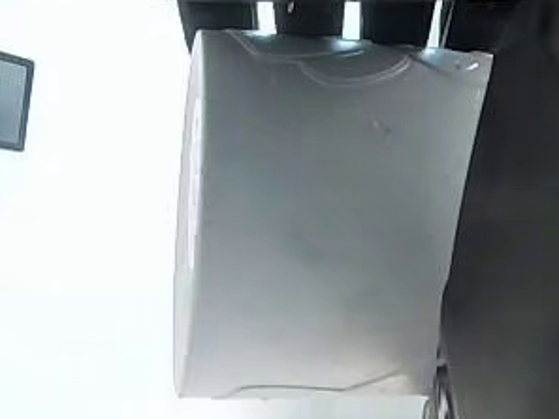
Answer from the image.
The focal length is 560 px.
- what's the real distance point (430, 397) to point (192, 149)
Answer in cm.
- 5.1 centimetres
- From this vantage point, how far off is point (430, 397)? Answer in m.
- 0.082 metres
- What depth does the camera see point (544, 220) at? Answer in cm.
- 5.1 centimetres
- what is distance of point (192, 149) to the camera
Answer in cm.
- 8.7 centimetres
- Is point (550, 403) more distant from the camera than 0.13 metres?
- nope
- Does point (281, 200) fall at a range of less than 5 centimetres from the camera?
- nope
